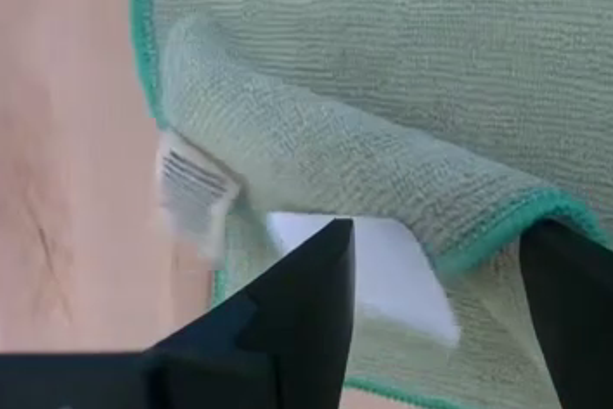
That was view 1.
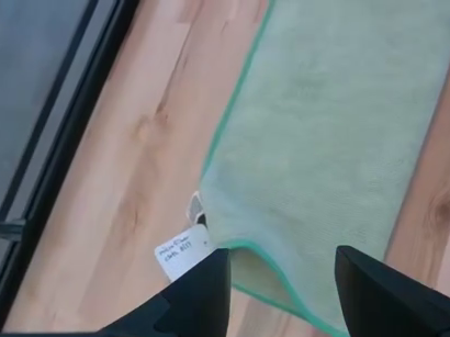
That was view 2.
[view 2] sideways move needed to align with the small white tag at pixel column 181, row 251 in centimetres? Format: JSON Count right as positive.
{"right_cm": -6.9}
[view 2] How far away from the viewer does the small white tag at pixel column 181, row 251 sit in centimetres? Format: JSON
{"answer_cm": 31.2}
